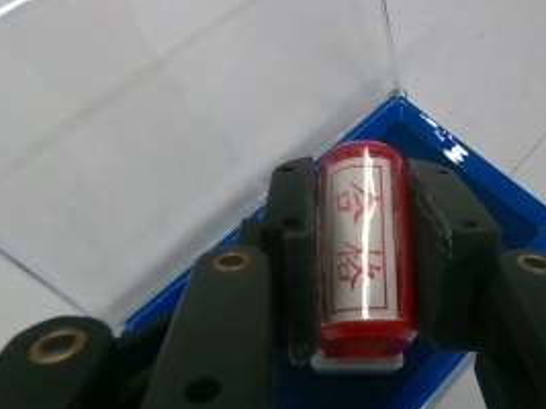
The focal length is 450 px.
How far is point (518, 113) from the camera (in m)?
0.19
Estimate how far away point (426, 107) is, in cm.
19.3
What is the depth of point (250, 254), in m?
0.08
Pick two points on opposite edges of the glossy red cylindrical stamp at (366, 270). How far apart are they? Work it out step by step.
Real span ≈ 5.6 cm
Edge pixels: (363, 370), (370, 141)
Span in the image = sqrt((370 - 363)^2 + (370 - 141)^2) = 229 px
